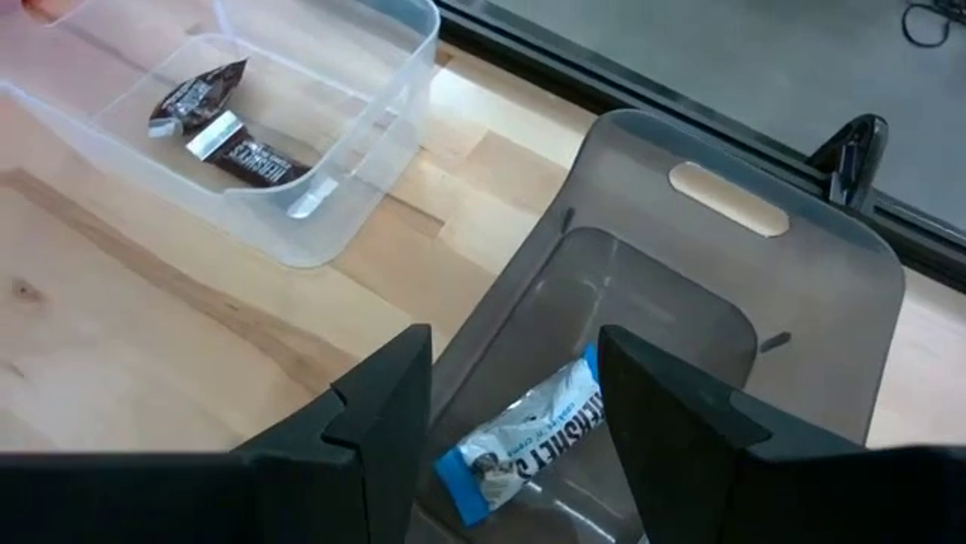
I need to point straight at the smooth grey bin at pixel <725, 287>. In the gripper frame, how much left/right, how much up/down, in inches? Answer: Aligning the claw with the smooth grey bin at pixel <725, 287> in the gripper frame takes 4.7 inches to the right and 1.8 inches down.
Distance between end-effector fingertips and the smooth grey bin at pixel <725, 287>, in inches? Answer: The gap between the jaw tips and the smooth grey bin at pixel <725, 287> is about 7.6 inches.
